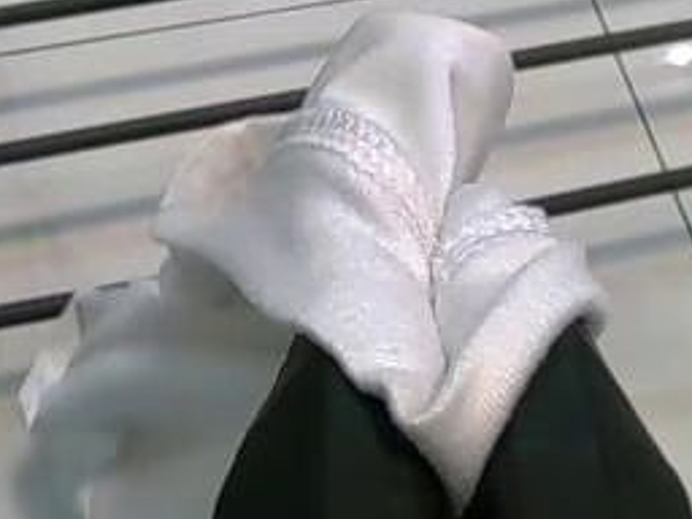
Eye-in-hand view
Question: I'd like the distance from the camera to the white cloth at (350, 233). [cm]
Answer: Looking through the camera, the white cloth at (350, 233) is about 8.6 centimetres away.

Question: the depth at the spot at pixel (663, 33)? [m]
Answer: The spot at pixel (663, 33) has a depth from the camera of 0.739 metres.

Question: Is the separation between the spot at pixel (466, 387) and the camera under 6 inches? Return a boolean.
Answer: true

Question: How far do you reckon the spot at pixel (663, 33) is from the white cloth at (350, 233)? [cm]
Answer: The real-world distance between the spot at pixel (663, 33) and the white cloth at (350, 233) is approximately 70.5 centimetres.

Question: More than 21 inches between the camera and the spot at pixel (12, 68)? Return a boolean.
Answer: true

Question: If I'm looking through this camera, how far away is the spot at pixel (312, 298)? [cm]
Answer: The estimated depth of the spot at pixel (312, 298) from the camera is 8.0 centimetres.

